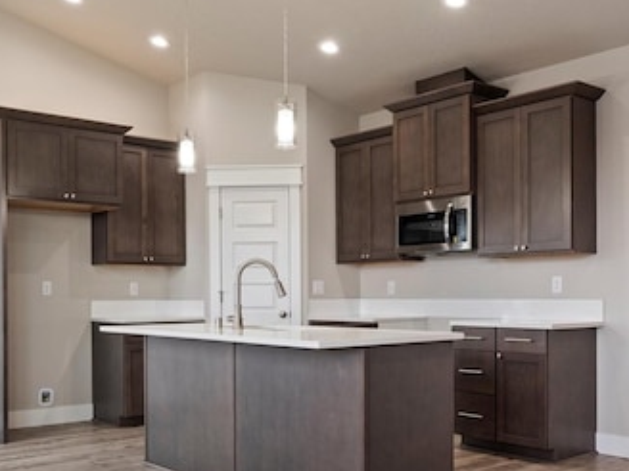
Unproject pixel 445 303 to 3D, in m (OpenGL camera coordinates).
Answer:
(1.08, -0.57, -6.13)

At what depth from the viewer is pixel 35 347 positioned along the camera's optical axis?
6.14 meters

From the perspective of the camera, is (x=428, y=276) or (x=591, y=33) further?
(x=428, y=276)

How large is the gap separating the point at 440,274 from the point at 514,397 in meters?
1.56

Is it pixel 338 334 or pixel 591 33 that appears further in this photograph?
pixel 591 33

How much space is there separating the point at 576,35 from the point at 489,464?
2.88 m

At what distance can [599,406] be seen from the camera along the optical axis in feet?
16.7

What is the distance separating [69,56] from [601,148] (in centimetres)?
445

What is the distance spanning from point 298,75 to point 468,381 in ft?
9.96

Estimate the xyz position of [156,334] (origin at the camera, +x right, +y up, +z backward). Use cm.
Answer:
(-93, -58, -428)

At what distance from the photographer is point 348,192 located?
6.80 meters

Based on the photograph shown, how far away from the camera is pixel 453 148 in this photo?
556 centimetres

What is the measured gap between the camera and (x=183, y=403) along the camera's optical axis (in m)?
4.35

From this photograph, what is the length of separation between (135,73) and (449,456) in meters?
4.84

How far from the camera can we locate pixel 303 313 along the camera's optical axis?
6.48m

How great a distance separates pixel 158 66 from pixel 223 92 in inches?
25.6

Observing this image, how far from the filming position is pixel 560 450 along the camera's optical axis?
4.77 meters

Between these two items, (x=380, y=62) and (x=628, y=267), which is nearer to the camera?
(x=628, y=267)

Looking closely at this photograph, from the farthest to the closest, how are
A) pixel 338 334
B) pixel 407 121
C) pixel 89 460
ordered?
1. pixel 407 121
2. pixel 89 460
3. pixel 338 334

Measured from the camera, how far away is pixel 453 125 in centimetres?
558

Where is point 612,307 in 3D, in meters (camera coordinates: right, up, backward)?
(2.02, -0.49, -5.06)

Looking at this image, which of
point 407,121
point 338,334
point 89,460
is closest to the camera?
point 338,334

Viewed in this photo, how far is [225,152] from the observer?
663cm
